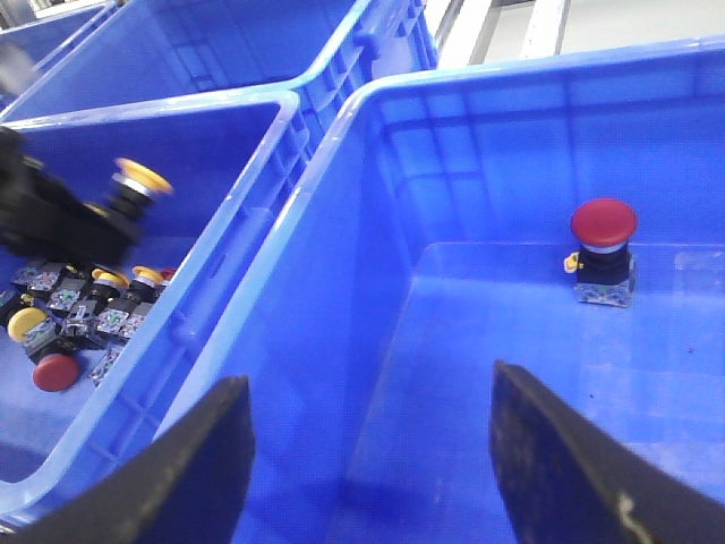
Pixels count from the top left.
Q: What's the depth of the red button at x=603, y=252 in this frame?
A: Estimated at 34.0 cm.
Q: What's the range from the camera to point x=318, y=176?
A: That's 32.9 cm.
Q: For the log: distance between point x=683, y=496 and the red button at x=603, y=252?
A: Best guess: 29.2 cm.
Q: If I'm looking through this camera, how far away is point x=177, y=447?
A: Roughly 8.5 cm.
Q: How far is point x=471, y=44 away from point x=318, y=176?
A: Roughly 42.7 cm in a straight line.
